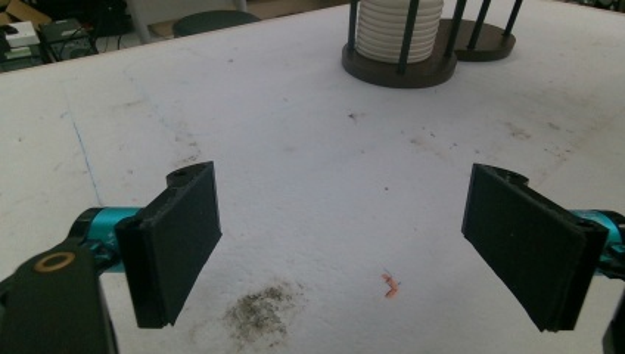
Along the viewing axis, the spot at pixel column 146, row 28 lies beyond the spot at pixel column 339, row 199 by 51 in.
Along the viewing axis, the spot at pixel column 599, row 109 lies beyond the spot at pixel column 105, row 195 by 3 in.
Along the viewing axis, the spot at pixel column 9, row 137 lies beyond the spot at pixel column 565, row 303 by 6 in.
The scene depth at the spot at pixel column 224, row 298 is 5 in.
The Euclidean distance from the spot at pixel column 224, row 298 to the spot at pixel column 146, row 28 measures 67 in.
